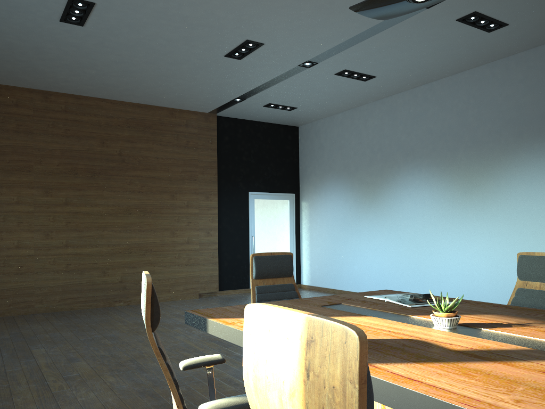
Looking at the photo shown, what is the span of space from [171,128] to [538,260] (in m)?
7.25

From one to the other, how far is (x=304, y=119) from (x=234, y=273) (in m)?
3.62

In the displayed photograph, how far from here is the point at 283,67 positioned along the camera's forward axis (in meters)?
6.96

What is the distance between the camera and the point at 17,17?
5.25 m

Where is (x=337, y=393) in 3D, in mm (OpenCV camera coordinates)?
(113, 292, 826)

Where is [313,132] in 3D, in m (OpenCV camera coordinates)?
(0.91, -2.07, 10.37)

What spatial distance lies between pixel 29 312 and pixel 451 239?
6.89 meters

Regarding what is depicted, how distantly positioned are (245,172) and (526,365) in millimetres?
8673

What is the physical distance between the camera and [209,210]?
31.1ft

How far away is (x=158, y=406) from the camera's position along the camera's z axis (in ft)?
11.5

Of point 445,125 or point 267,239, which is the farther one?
point 267,239

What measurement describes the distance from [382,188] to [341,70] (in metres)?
2.46

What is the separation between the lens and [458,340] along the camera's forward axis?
6.81 feet

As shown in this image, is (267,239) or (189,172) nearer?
(189,172)

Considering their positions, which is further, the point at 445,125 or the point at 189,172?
the point at 189,172

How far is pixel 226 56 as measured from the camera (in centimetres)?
647

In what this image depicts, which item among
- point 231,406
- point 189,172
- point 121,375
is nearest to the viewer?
point 231,406

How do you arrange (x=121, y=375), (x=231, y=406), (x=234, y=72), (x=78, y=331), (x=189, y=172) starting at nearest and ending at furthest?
(x=231, y=406), (x=121, y=375), (x=78, y=331), (x=234, y=72), (x=189, y=172)

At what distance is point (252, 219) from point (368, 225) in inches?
100

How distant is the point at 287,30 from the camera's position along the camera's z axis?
5680mm

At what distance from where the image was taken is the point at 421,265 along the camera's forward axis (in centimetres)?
790

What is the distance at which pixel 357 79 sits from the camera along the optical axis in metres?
7.51

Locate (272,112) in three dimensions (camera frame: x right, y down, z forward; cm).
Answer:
(1, -230, 951)
